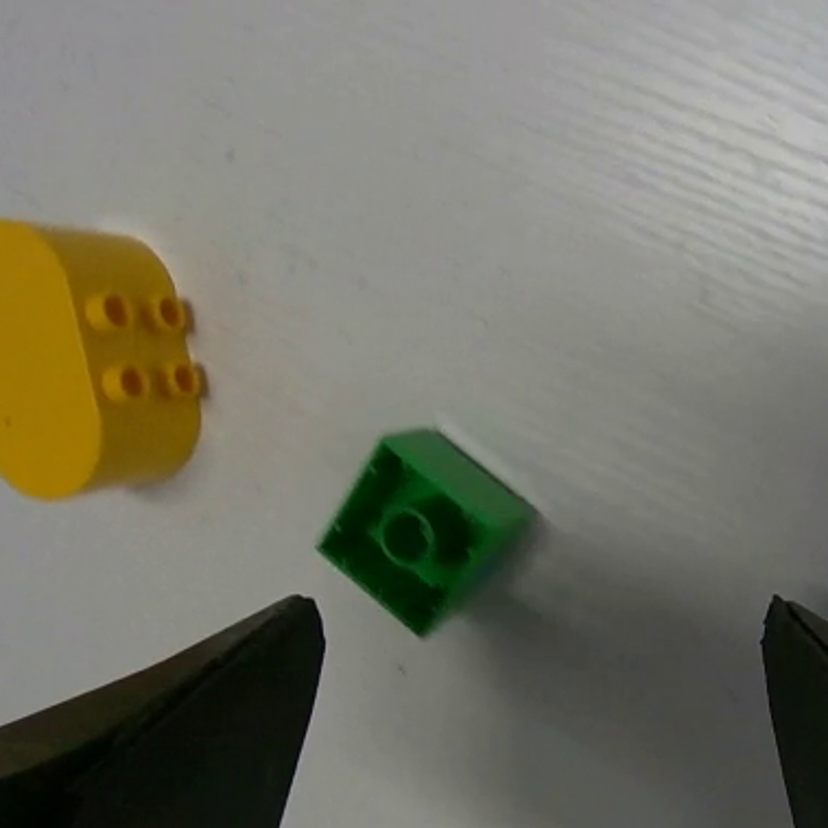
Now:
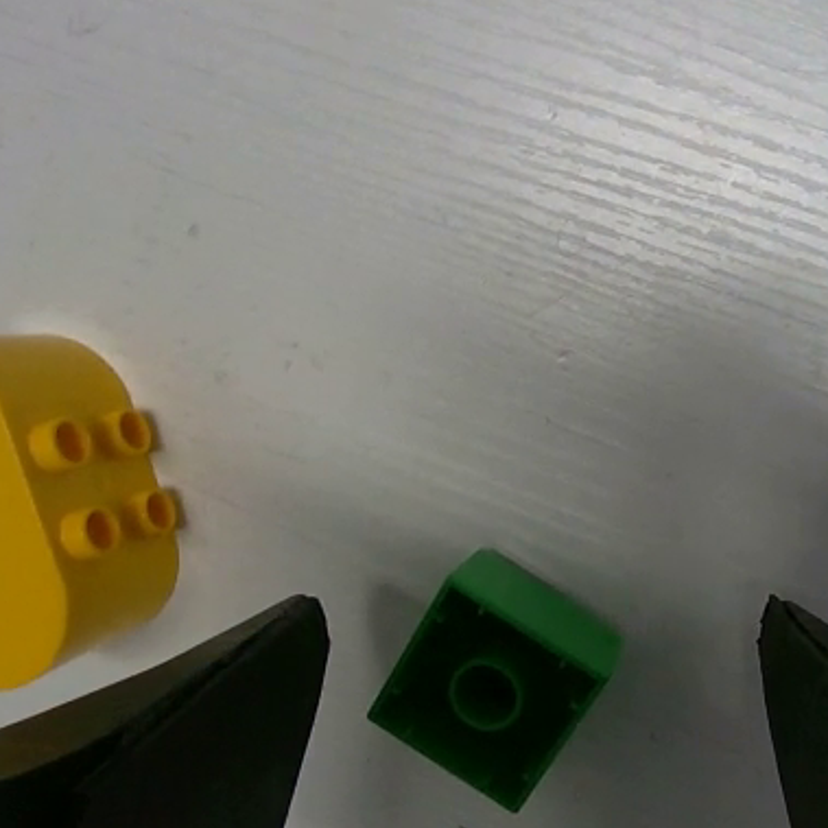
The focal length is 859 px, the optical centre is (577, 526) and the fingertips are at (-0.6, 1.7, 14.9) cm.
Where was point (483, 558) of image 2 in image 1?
[424, 434]
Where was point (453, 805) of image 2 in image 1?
[384, 639]
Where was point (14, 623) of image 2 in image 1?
[62, 449]
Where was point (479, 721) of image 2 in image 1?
[401, 559]
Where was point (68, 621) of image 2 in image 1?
[101, 453]
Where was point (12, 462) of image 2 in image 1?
[71, 321]
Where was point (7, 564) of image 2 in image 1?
[61, 401]
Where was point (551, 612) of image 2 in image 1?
[467, 479]
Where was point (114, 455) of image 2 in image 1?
[153, 328]
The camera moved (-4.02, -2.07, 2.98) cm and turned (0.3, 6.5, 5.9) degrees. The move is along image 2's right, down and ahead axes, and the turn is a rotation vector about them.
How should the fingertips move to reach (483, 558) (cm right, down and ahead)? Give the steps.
Same point in image 1: (424, 434)
Lens distortion: small
Corrected for the turn = (424, 434) rotated by (-0.3, -6.5, -5.9) degrees = (312, 458)
Parallax in x = 312 - 483 = -171 px
Pixels from centre = 312 - 577 = -265 px
Depth = (focal length * move right - pixels from centre * move ahead) / parallax = (859 * (-4.02) - (-265) * 2.98) / (-171) = (-3453.18 - (-789.7)) / (-171) = -2663.48 / (-171) = 15.6 cm
Right of the camera = (x - centre x) * depth / focal length = (483 - 577) * 15.6 / 859 = -1.7 cm
Down from the camera = (y - centre y) * depth / focal length = (558 - 526) * 15.6 / 859 = 0.6 cm
Offset = (right, down, depth) - fingertips = (-1.7, 0.6, 15.6) - (-0.6, 1.7, 14.9) = (-1.1, -1.1, 0.7) cm
Would closing now pinch that exact spot? maybe
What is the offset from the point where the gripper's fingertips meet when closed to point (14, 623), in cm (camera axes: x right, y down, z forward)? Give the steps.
Same point in image 1: (62, 449)
Lens distortion: small
Corrected for the turn = (62, 449) rotated by (-0.3, -6.5, -5.9) degrees = (-86, 510)
Parallax in y = 510 - 623 = -113 px
Pixels from centre = 510 - 526 = -16 px
Depth = (focal length * move down - pixels from centre * move ahead) / parallax = (859 * (-2.07) - (-16) * 2.98) / (-113) = (-1778.13 - (-47.68)) / (-113) = -1730.45 / (-113) = 15.3 cm
Right of the camera ≈ -10.2 cm
Down from the camera ≈ 1.8 cm
Offset = (right, down, depth) - fingertips = (-10.2, 1.8, 15.3) - (-0.6, 1.7, 14.9) = (-9.6, 0.1, 0.4) cm
Would closing now pinch that exact spot? no
